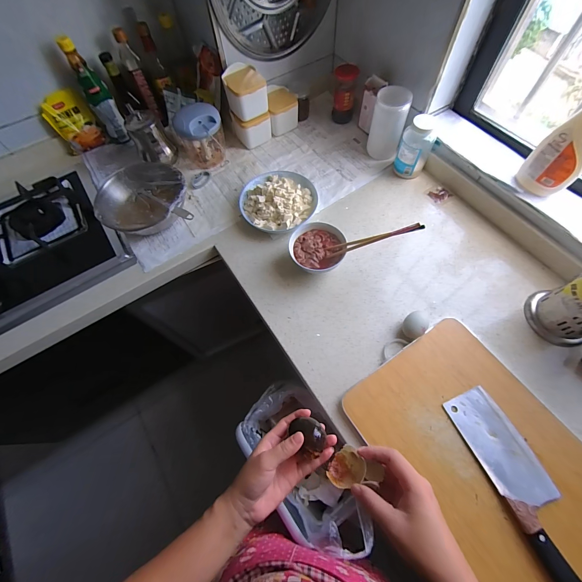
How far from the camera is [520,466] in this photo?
1.530 feet

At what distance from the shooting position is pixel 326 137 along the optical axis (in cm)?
85.8

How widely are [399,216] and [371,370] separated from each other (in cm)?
40.3

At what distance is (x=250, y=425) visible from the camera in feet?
1.96

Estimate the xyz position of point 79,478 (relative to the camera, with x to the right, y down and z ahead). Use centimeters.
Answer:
(-90.5, 80.4, 122.7)

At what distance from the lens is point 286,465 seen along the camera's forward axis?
14.87 inches

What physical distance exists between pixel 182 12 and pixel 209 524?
45.09 inches

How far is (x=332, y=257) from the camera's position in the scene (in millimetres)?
621

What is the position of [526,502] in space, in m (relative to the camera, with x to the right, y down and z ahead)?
(0.361, 0.324, 0.438)

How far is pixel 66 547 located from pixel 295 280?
1521mm

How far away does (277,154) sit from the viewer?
840 millimetres

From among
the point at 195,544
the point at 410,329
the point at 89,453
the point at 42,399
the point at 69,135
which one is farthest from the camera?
the point at 89,453

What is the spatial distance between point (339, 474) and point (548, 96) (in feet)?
3.17

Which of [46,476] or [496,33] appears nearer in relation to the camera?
[496,33]

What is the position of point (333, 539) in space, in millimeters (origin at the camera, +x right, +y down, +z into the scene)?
(68, 401, 461)

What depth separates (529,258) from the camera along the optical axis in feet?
2.16

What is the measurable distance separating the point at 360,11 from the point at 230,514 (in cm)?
108.2

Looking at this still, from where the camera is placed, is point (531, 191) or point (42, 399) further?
point (42, 399)

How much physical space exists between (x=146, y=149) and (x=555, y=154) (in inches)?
37.76

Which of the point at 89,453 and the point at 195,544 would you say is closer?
the point at 195,544

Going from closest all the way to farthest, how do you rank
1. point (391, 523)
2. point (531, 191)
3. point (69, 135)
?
1. point (391, 523)
2. point (531, 191)
3. point (69, 135)

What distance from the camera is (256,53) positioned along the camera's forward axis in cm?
76.4

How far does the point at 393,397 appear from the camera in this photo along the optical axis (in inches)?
20.64
